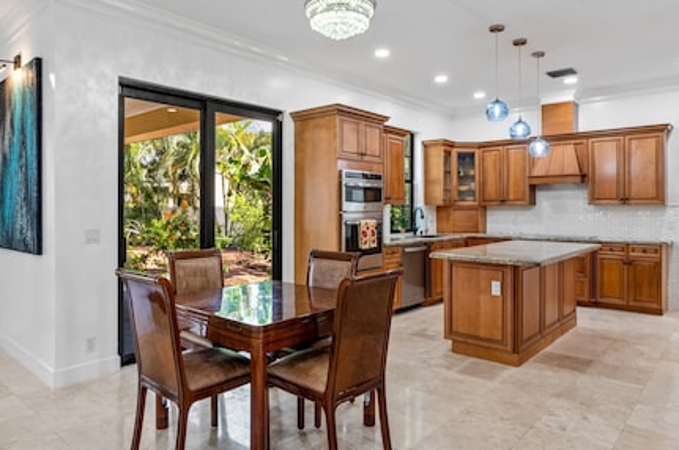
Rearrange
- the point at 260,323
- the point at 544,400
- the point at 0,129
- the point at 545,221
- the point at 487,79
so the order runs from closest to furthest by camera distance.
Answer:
the point at 260,323 → the point at 544,400 → the point at 0,129 → the point at 487,79 → the point at 545,221

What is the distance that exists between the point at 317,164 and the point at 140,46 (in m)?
2.04

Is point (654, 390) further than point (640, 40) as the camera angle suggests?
No

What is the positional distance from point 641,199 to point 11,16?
7111mm

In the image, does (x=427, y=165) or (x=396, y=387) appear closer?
(x=396, y=387)

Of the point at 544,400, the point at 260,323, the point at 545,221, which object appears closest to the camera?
the point at 260,323

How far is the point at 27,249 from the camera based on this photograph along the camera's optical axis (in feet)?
12.4

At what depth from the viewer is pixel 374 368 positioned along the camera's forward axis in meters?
2.59

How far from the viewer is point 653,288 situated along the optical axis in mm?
6284

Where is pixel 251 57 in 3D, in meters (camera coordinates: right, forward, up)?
(-0.88, 4.85, 1.66)

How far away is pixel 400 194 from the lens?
669 cm

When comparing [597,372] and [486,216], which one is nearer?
[597,372]

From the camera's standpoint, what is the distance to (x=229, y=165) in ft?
15.6

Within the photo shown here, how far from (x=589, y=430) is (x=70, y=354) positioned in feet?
11.5

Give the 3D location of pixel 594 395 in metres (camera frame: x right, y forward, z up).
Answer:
(1.75, 3.63, -1.17)

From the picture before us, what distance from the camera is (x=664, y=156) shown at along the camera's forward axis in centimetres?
642

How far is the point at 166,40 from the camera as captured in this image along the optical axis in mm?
4136

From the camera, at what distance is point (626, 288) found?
6.46 m

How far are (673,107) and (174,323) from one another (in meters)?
6.82

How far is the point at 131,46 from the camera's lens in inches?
153

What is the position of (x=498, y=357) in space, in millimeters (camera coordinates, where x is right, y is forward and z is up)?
(1309, 4309, -1098)

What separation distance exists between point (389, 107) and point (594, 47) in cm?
261

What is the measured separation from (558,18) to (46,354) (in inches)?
194
